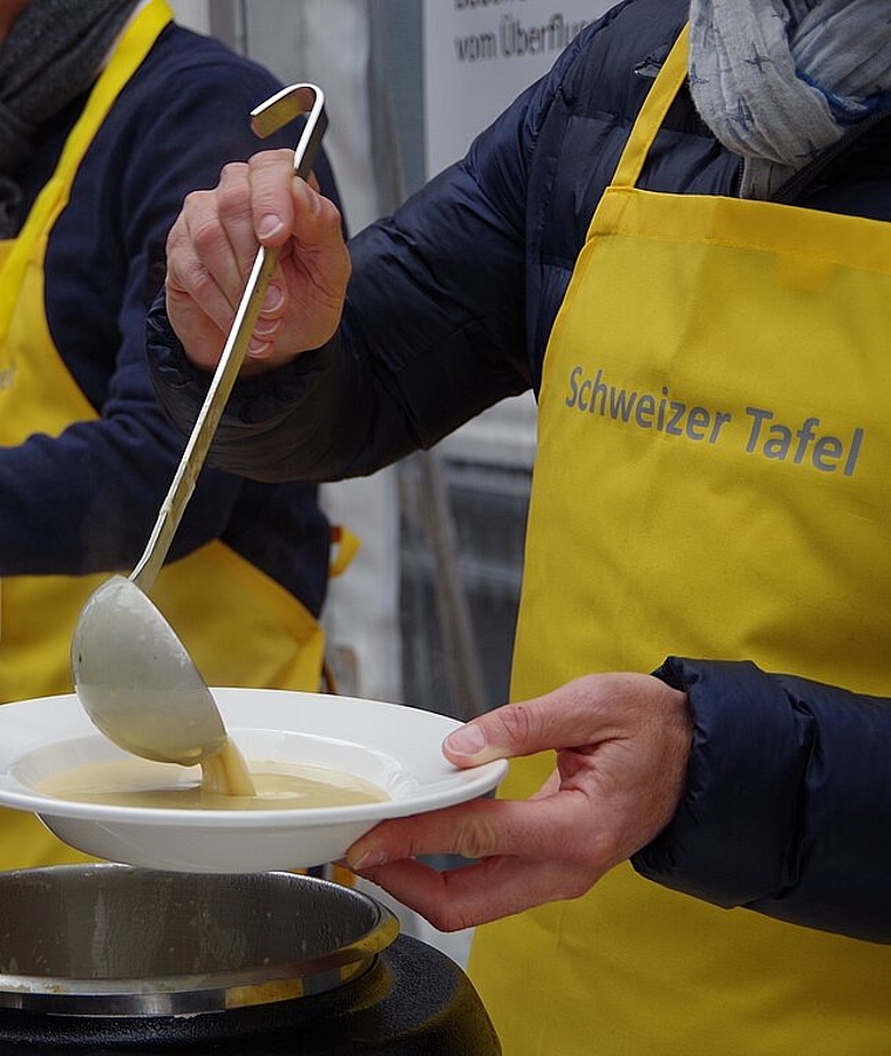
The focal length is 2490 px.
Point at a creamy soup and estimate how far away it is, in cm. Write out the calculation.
Pixel: (213, 785)
Edge pixels: (42, 783), (387, 795)
Apparent size = √((387 − 42)² + (795 − 783)²) = 345 px
Actual size ≈ 15.0 cm
Depth = focal length × actual size / apparent size = 2490 × 15.0 / 345 = 108.3 cm
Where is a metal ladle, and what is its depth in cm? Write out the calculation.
Pixel: (118, 610)
Edge pixels: (123, 745), (297, 84)
Apparent size = √((297 − 123)² + (745 − 84)²) = 684 px
Actual size ≈ 29.4 cm
Depth = focal length × actual size / apparent size = 2490 × 29.4 / 684 = 107.0 cm
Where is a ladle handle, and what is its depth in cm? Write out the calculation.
Pixel: (236, 334)
Edge pixels: (148, 591), (310, 84)
Apparent size = √((310 − 148)² + (591 − 84)²) = 532 px
Actual size ≈ 24.7 cm
Depth = focal length × actual size / apparent size = 2490 × 24.7 / 532 = 115.6 cm
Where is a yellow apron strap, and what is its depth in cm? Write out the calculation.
Pixel: (653, 113)
Edge pixels: (620, 186), (688, 26)
Apparent size = √((688 − 620)² + (186 − 26)²) = 174 px
Actual size ≈ 9.1 cm
Depth = focal length × actual size / apparent size = 2490 × 9.1 / 174 = 130.2 cm
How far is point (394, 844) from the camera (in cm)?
101.6
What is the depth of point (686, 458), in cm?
123.3
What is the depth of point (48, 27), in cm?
174.1
